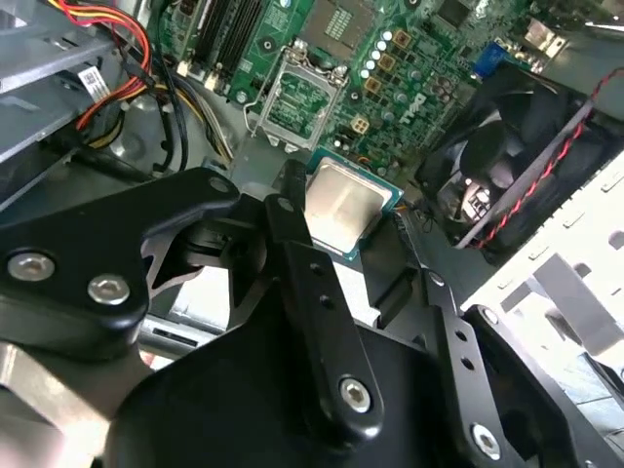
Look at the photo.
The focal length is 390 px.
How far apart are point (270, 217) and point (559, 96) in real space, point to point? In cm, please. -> 17.3 cm
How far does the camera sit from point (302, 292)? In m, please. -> 0.079 m
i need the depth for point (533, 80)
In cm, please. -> 21.4 cm
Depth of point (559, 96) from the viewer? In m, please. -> 0.191 m
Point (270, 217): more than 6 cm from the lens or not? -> yes
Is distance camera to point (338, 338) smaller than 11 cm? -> yes
